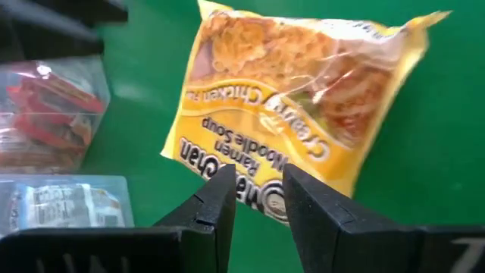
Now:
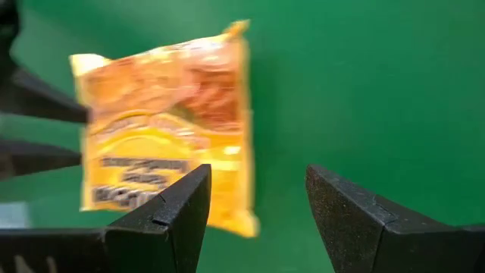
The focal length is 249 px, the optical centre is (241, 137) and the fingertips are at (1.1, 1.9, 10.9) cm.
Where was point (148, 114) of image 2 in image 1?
[267, 91]
